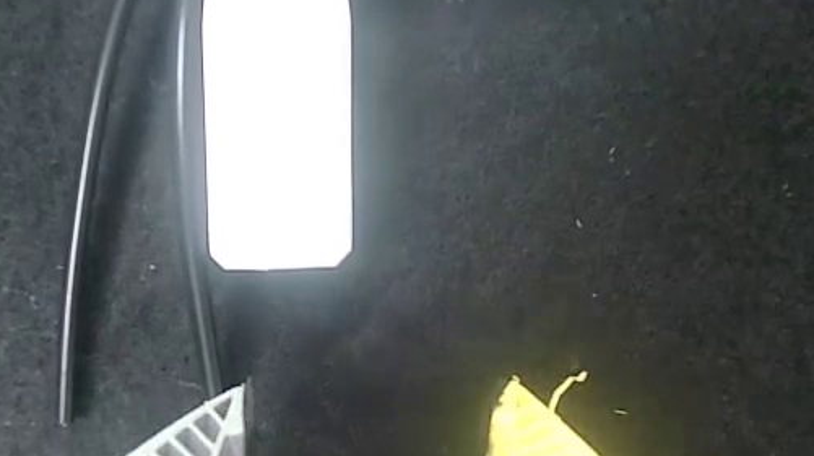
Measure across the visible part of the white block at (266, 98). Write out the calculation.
Physical span ≈ 2.1 cm
Edge pixels: (203, 100), (350, 96)
Span in pixels = √((350 − 203)² + (100 − 96)²) = 147 px
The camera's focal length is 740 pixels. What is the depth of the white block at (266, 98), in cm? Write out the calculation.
Depth = focal length × physical span / span in pixels = 740 × 2.1 / 147 = 10.6 cm
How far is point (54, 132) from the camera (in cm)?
13.5
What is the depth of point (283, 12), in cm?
10.4
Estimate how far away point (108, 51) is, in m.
0.12
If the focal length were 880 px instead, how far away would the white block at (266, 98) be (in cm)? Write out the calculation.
Depth = focal length × physical span / span in pixels = 880 × 2.1 / 147 = 12.6 cm
